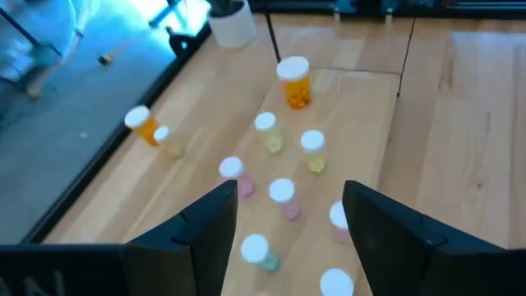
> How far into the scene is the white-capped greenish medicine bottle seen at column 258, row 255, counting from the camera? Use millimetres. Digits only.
243
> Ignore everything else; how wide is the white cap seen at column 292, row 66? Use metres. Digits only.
0.045
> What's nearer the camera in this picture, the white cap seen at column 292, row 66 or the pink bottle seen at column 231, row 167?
pink bottle
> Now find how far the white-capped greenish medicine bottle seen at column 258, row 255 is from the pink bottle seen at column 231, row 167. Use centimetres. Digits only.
10.4
